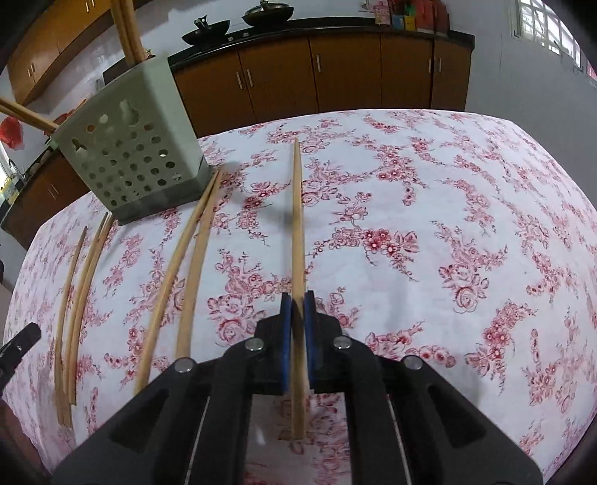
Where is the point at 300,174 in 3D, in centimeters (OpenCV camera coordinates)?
(0.3, -6.4, 20.7)

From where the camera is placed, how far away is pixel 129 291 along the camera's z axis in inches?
6.03

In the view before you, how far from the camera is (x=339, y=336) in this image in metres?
0.082

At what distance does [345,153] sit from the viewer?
22.1 centimetres

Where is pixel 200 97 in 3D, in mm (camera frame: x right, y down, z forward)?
(-547, -828, 1020)

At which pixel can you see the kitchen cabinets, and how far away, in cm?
(336, 75), 103.5 cm

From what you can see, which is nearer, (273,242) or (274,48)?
(273,242)

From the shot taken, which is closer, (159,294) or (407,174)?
(159,294)

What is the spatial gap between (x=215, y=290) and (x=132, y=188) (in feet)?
0.479

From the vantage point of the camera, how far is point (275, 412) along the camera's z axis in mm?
96

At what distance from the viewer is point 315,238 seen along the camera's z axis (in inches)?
6.31

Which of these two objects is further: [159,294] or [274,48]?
[274,48]

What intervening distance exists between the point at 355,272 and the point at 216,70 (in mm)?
1312

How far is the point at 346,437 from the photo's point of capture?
82 millimetres

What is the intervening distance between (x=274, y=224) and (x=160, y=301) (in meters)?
0.104

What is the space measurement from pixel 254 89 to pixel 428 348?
1.358 m

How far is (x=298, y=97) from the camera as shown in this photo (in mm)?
1134

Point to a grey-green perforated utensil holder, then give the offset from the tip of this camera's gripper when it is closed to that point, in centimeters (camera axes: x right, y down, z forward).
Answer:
[136,149], offset (-14.2, -11.8, 2.2)

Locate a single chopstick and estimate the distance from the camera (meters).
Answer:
(297, 224), 0.168 meters

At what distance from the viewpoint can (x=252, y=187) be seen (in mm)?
206
